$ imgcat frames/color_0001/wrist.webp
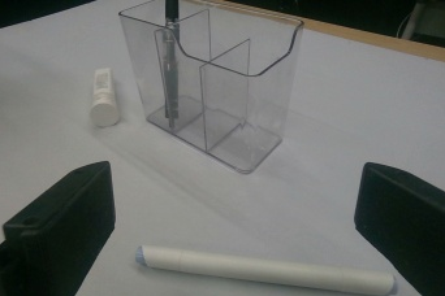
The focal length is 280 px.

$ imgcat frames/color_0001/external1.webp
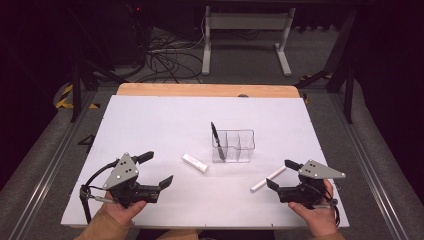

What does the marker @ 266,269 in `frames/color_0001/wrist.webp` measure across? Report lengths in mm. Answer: Around 12 mm across.
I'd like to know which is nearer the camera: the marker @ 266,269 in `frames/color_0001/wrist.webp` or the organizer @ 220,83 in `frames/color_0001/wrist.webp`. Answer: That would be the marker.
